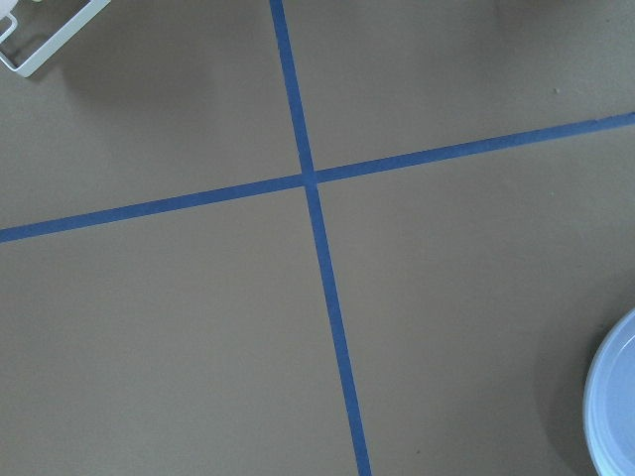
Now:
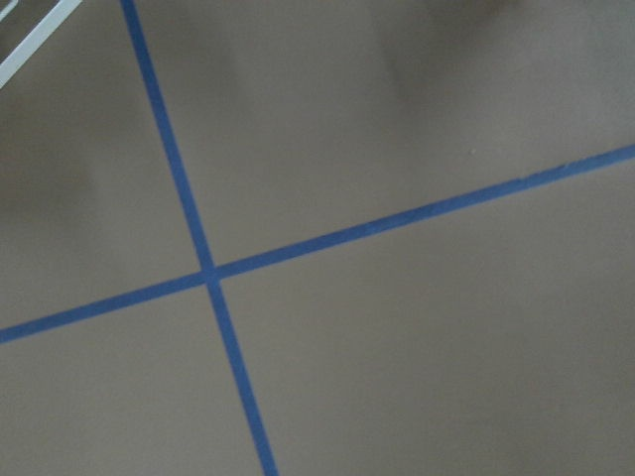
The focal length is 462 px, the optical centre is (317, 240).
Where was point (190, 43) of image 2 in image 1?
out of view
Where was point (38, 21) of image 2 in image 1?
out of view
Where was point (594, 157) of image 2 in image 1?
out of view
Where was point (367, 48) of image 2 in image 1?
out of view
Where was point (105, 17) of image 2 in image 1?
out of view
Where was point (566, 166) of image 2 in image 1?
out of view
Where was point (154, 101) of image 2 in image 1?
out of view
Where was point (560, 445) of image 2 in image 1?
out of view
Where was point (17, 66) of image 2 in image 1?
out of view
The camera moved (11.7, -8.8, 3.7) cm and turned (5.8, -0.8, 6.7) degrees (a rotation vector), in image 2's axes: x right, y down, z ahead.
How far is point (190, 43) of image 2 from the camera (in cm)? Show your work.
In image 1: out of view, so can't triangulate
Depth by eye ≈ 35.0 cm
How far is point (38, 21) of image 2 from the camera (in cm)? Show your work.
In image 1: out of view, so can't triangulate
Depth by eye ≈ 34.8 cm
